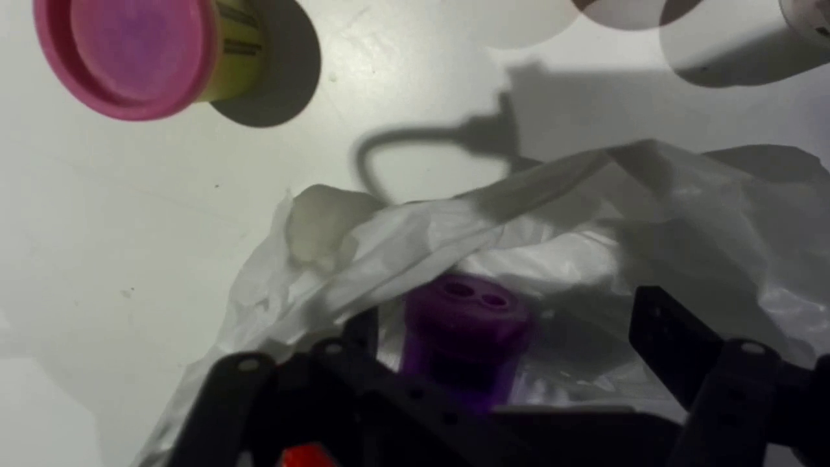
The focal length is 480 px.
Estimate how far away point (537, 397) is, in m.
0.20
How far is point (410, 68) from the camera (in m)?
0.17
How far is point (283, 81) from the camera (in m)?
0.18
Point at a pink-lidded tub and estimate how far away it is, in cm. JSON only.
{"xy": [130, 52], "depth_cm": 13.5}
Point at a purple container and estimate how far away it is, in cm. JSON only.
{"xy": [464, 331], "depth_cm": 15.2}
